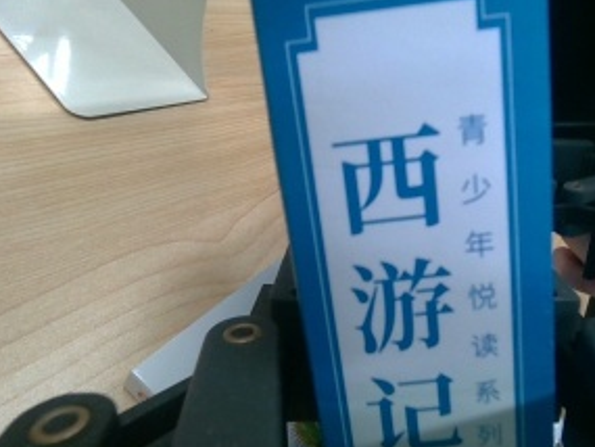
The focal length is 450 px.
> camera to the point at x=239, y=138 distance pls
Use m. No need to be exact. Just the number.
0.30
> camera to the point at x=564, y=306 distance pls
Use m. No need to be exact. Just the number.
0.07
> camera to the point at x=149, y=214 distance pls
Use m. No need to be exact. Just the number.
0.23
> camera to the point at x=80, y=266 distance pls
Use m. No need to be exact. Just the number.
0.20
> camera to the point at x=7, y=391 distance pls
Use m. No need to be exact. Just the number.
0.16
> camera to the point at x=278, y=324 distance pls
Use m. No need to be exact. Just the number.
0.08
